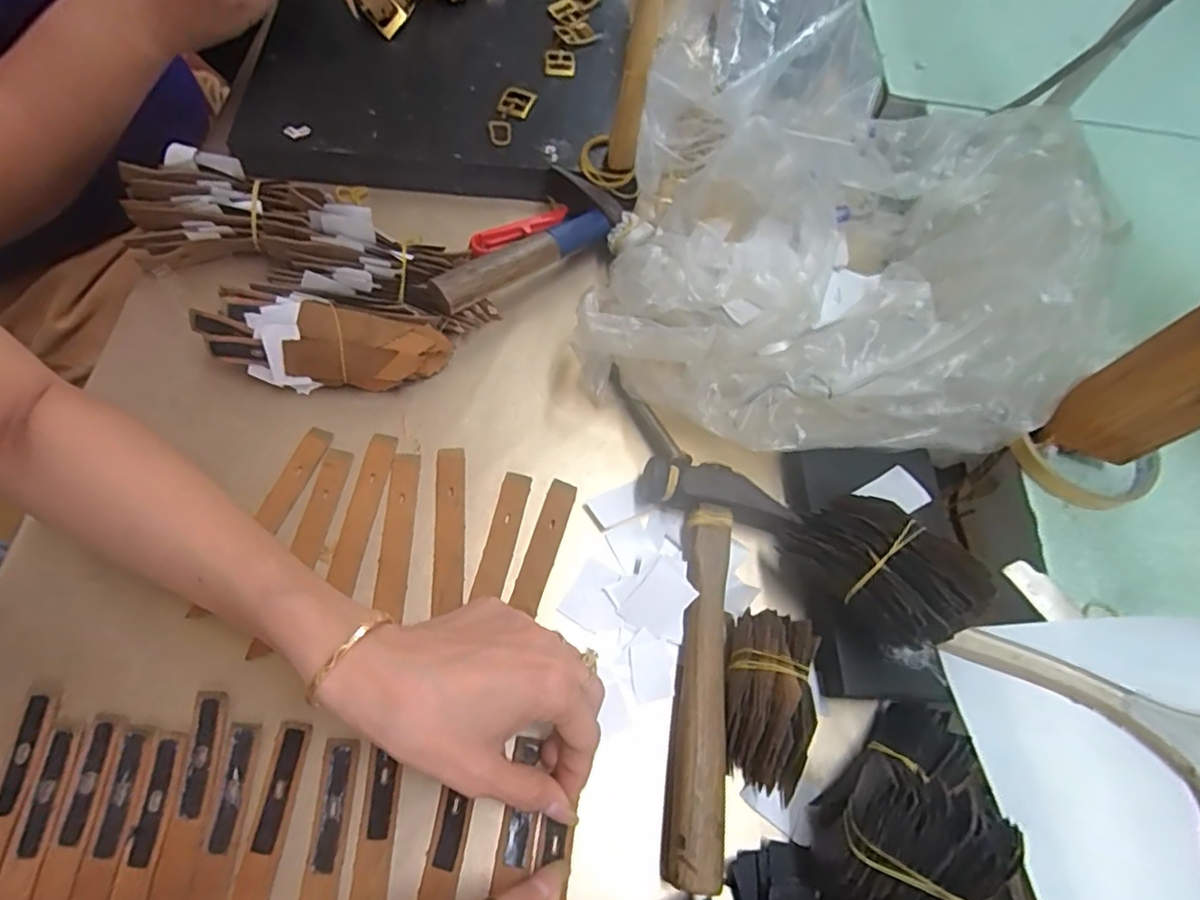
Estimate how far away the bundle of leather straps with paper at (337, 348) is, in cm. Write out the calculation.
Edges: (188, 317), (451, 358)
Physical span ≈ 16.6 cm
Apparent span = √((451 − 188)² + (358 − 317)²) = 266 px
Focal length ≈ 590 px
Depth = focal length × physical span ÷ apparent span = 590 × 16.6 ÷ 266 = 36.8 cm
